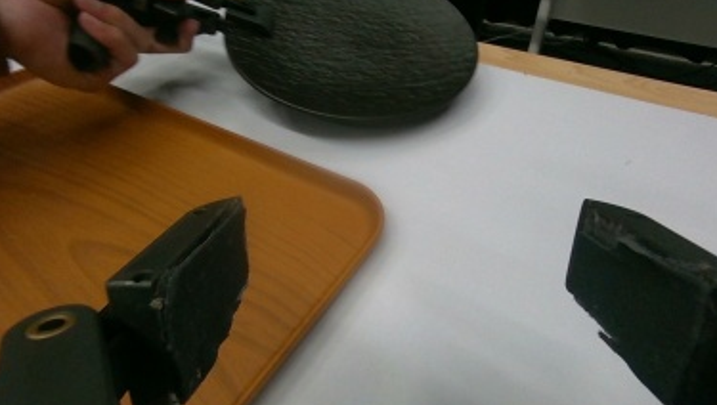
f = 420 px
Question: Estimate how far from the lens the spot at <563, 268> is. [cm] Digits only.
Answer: 22.4

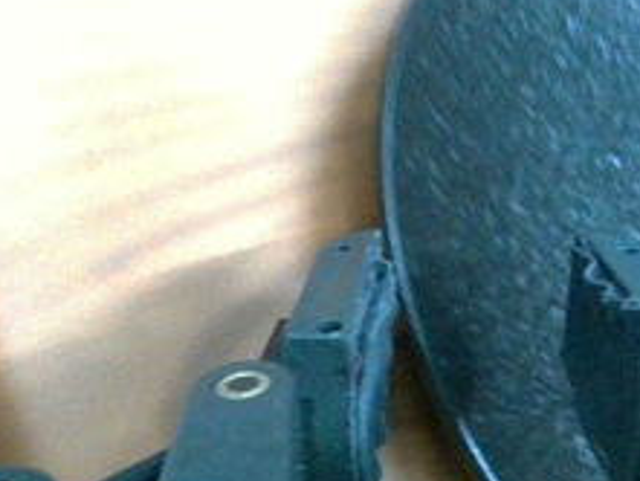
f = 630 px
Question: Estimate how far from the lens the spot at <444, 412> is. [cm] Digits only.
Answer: 10.6

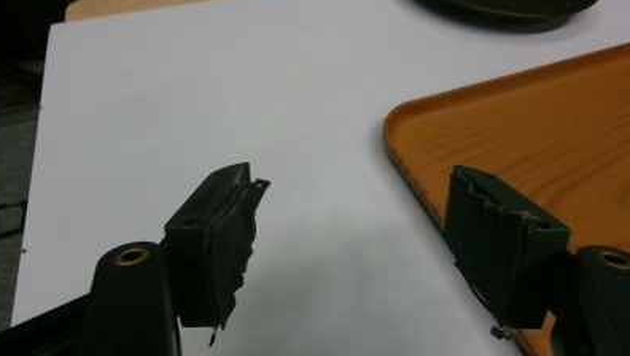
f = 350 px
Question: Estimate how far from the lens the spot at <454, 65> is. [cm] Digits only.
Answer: 29.4

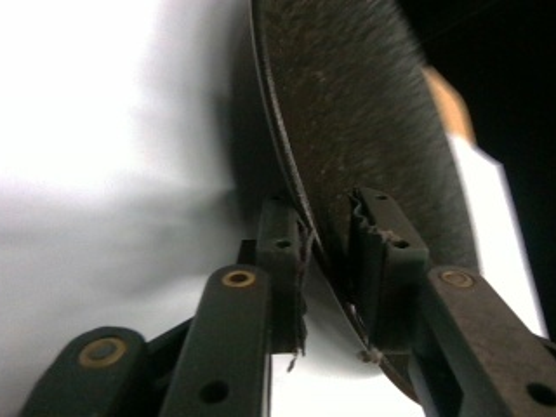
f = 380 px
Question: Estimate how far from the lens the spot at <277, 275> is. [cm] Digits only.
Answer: 7.8

